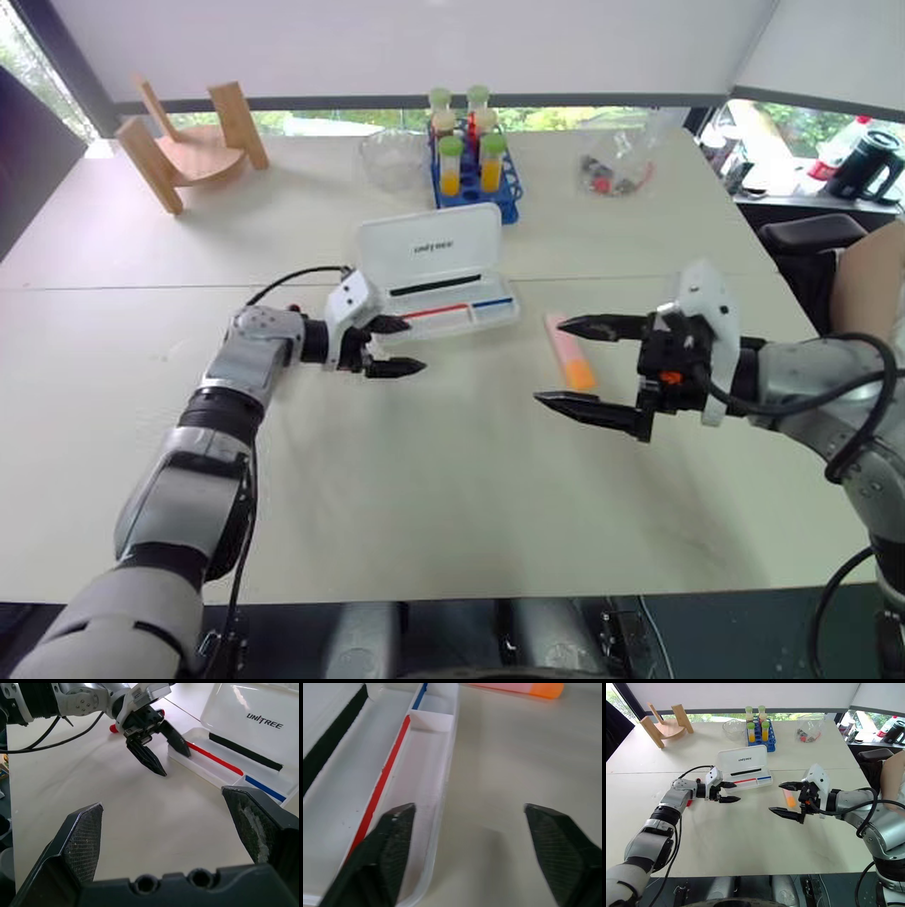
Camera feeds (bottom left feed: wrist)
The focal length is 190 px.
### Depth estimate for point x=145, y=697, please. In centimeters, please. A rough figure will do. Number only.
22

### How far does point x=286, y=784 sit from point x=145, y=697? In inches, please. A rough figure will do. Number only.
9

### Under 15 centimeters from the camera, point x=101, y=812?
Yes

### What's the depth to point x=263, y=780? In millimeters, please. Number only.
280

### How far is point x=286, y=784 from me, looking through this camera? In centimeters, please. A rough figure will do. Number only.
27

